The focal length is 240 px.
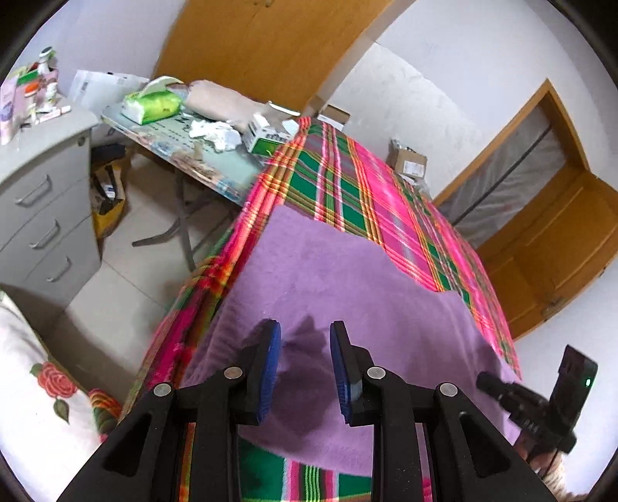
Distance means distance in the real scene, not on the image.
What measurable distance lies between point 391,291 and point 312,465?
169 mm

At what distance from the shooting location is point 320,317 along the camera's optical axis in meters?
0.149

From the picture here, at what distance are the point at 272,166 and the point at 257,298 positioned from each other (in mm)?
202

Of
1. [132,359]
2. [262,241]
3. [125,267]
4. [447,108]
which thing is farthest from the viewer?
[447,108]

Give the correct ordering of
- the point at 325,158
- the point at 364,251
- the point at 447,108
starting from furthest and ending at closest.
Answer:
the point at 447,108, the point at 325,158, the point at 364,251

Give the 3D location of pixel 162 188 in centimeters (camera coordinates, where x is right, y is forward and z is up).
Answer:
(-73.7, 100.5, 39.1)

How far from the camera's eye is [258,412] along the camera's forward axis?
6.3 cm

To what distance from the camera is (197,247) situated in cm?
89.0

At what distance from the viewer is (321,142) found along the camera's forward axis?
0.426 m

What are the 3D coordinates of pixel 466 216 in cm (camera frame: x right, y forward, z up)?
(138.7, 172.2, 42.3)

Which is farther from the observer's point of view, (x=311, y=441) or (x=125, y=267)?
(x=125, y=267)

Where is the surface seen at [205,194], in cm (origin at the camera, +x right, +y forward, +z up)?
(-33.8, 71.2, 23.2)

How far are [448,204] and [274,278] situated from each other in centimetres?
203.3

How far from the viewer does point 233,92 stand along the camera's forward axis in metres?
0.531

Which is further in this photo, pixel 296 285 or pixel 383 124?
pixel 383 124

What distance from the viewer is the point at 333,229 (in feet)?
0.627

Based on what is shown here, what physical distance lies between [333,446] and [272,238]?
13.2cm

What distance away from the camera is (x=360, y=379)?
0.244ft

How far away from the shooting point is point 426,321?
0.229m

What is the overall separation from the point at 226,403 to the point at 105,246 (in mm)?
1004

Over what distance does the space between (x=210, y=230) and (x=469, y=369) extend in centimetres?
105.4

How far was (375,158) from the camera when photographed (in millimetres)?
636

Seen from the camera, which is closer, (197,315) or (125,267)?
(197,315)
